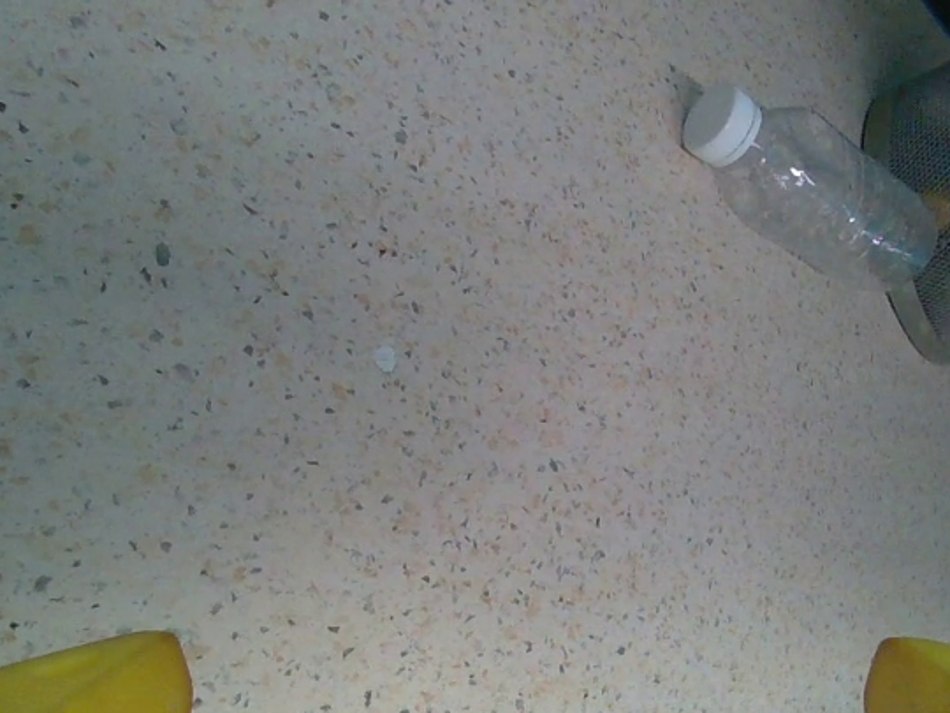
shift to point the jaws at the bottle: 12.3 cm to the right and 2.9 cm up
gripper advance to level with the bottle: 26.8 cm
